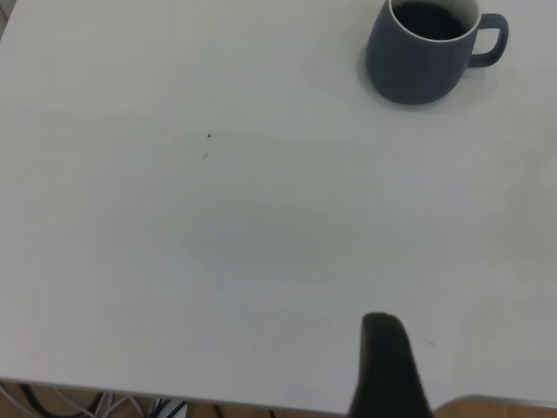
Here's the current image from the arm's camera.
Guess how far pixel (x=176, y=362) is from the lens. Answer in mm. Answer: Around 453 mm.
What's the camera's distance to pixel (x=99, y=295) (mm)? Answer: Around 473 mm.
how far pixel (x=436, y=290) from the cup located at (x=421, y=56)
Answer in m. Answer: Around 0.197 m.
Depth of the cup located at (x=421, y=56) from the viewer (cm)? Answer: Around 50.8 cm.
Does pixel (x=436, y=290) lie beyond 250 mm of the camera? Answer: Yep.
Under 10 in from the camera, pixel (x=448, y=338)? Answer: Nope.
